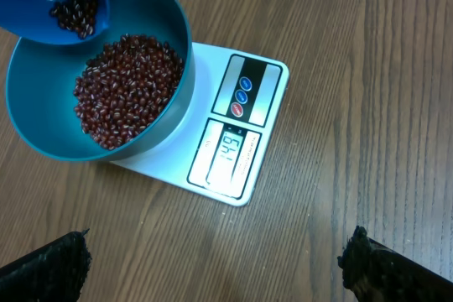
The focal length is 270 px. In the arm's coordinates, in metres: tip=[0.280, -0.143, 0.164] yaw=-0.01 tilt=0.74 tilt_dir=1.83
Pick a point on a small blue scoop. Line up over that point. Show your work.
Small blue scoop: pixel (36, 20)
Spot straight below the gripper: (262, 231)
Offset right in the picture ≈ -0.184 m
Offset up in the picture ≈ 0.178 m
Picture right, in the arm's axes = (cos(yaw), sin(yaw)) = (cos(-0.01), sin(-0.01)) = (1.000, -0.010)
Picture up, in the arm's axes = (-sin(yaw), cos(yaw)) = (0.010, 1.000)
Move = offset right × picture right + offset up × picture up = -0.184 × (1.000, -0.010) + 0.178 × (0.010, 1.000) = (-0.182, 0.180) m
Goal = tip + move = (0.280, -0.143) + (-0.182, 0.180) = (0.098, 0.037) m
Length of the move = √((-0.182)² + 0.180²) = 0.256 m
Already lined up (within 0.02 m)? 0.256 ≥ 0.02, so no
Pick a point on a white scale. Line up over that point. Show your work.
White scale: pixel (237, 143)
Spot straight below the gripper: (262, 231)
Offset right in the picture ≈ -0.021 m
Offset up in the picture ≈ 0.082 m
Picture right, in the arm's axes = (cos(yaw), sin(yaw)) = (cos(-0.01), sin(-0.01)) = (1.000, -0.010)
Picture up, in the arm's axes = (-sin(yaw), cos(yaw)) = (0.010, 1.000)
Move = offset right × picture right + offset up × picture up = -0.021 × (1.000, -0.010) + 0.082 × (0.010, 1.000) = (-0.020, 0.082) m
Goal = tip + move = (0.280, -0.143) + (-0.020, 0.082) = (0.260, -0.061) m
Length of the move = √((-0.020)² + 0.082²) = 0.084 m
Already lined up (within 0.02 m)? 0.084 ≥ 0.02, so no
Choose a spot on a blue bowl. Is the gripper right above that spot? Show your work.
Blue bowl: pixel (44, 126)
Spot straight below the gripper: (262, 231)
Offset right in the picture ≈ -0.184 m
Offset up in the picture ≈ 0.089 m
Picture right, in the arm's axes = (cos(yaw), sin(yaw)) = (cos(-0.01), sin(-0.01)) = (1.000, -0.010)
Picture up, in the arm's axes = (-sin(yaw), cos(yaw)) = (0.010, 1.000)
Move = offset right × picture right + offset up × picture up = -0.184 × (1.000, -0.010) + 0.089 × (0.010, 1.000) = (-0.183, 0.091) m
Goal = tip + move = (0.280, -0.143) + (-0.183, 0.091) = (0.097, -0.052) m
Length of the move = √((-0.183)² + 0.091²) = 0.204 m
Lined up (within 0.02 m)? 0.204 ≥ 0.02, so no
